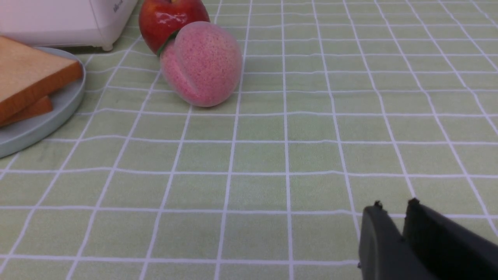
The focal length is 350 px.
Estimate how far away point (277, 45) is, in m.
0.455
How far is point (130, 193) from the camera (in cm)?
28.0
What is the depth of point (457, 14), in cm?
50.7
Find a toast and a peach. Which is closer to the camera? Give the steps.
Toast: pixel (37, 72), depth ≈ 35.3 cm
Peach: pixel (201, 55), depth ≈ 31.8 cm
Comparison: 31.8 < 35.3
Answer: peach
